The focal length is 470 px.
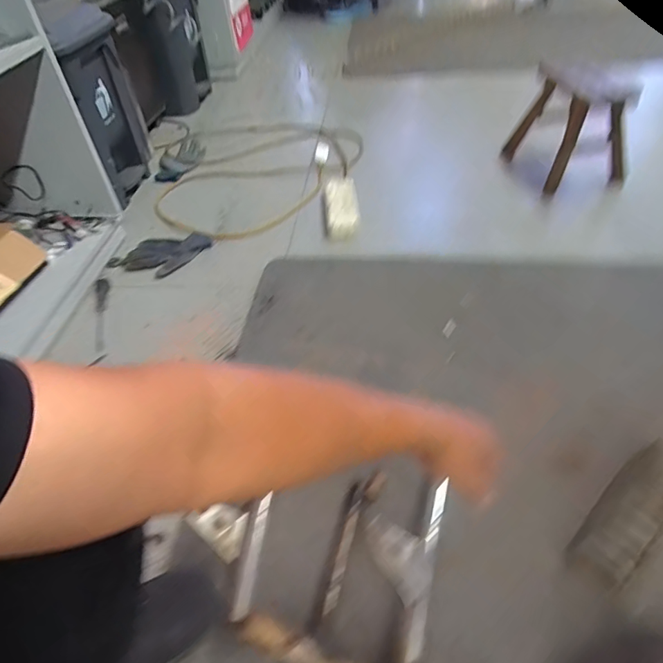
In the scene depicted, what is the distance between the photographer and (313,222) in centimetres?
124.9

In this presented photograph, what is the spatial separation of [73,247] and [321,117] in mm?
1153

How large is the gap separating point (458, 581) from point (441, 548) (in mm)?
45

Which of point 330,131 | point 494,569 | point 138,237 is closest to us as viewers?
point 494,569

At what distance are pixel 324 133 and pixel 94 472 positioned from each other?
168.5 centimetres

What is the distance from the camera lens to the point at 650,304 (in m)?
0.94

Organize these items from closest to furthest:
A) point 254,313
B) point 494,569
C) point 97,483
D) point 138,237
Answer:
point 97,483, point 494,569, point 254,313, point 138,237

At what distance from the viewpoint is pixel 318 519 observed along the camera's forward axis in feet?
2.31

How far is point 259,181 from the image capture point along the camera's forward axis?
1467mm

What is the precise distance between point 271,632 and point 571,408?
53.8cm

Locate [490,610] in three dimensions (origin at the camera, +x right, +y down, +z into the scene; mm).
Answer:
(202, 354, 603)

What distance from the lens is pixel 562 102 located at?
140.9cm

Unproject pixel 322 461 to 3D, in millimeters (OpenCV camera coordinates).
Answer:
(-7, 94, 342)

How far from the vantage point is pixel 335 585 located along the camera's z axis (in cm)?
60.2

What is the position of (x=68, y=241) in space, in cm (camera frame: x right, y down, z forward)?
(-62.4, -21.3, 112.5)

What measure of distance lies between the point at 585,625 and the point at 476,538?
152 millimetres

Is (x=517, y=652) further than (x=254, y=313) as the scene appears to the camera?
No

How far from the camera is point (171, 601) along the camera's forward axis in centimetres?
57.7

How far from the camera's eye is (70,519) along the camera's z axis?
22.0cm

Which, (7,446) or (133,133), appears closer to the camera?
(7,446)

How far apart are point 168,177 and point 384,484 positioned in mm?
1234

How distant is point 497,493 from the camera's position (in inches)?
27.53

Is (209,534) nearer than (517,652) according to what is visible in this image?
No
